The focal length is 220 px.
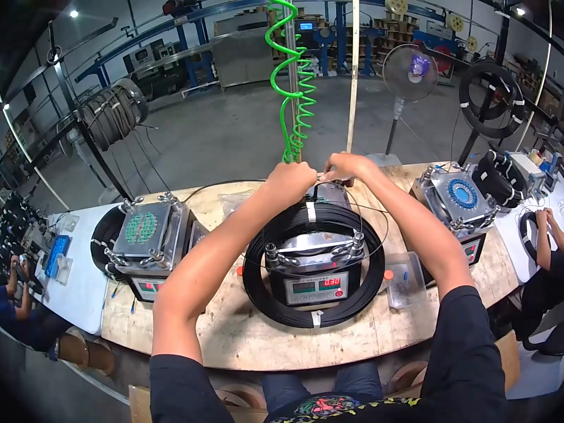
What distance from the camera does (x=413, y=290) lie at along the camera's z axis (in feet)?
1.869

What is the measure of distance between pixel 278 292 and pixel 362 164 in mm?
352

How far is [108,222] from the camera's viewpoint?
0.724 m

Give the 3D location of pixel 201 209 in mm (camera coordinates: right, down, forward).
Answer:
(-341, -4, 876)

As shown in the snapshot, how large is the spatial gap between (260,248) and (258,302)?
0.134 meters

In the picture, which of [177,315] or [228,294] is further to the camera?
[228,294]

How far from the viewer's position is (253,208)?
332mm

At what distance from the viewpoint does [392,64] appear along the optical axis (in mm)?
1043

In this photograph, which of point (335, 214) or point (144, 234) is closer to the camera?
point (335, 214)

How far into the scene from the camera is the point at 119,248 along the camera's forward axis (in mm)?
471

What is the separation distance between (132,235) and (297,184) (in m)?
0.465

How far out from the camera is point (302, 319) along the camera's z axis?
478 mm

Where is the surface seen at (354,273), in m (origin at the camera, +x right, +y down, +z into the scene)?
(0.170, 0.150, 0.484)

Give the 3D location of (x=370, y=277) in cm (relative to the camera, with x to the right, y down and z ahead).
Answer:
(20.4, 15.7, 45.8)

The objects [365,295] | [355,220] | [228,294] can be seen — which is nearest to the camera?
[355,220]

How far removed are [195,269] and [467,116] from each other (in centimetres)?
115.0

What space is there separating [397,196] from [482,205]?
36.3 cm

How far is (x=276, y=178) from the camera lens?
1.217 feet

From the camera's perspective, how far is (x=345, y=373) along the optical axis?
0.554 meters

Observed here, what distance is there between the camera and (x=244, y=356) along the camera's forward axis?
53.4 centimetres

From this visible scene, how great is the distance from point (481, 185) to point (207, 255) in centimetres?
116.8

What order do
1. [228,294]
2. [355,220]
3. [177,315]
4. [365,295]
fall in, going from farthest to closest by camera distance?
[228,294], [365,295], [355,220], [177,315]

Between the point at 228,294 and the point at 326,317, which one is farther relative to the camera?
the point at 228,294
